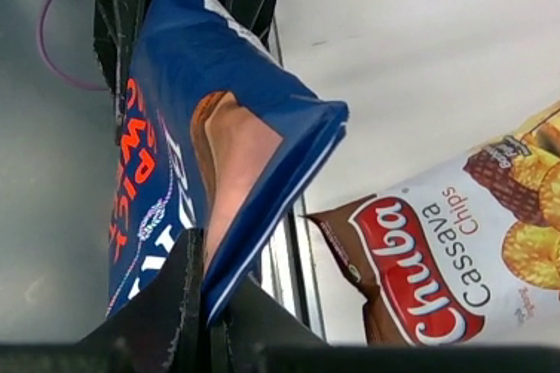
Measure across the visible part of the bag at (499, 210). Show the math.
True size ≈ 13.7 cm
Edge pixels: (469, 150), (551, 314)
Size in the image = √((551 - 469)² + (314 - 150)²) = 183 px
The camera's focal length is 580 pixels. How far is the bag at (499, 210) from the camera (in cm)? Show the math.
Distance from the camera = focal length × true size / size in the image = 580 × 13.7 / 183 = 43.4 cm
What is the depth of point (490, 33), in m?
0.572
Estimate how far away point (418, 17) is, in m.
0.605
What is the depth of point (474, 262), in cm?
42.7
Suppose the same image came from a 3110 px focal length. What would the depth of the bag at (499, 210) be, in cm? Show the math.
Distance from the camera = focal length × true size / size in the image = 3110 × 13.7 / 183 = 232.8 cm
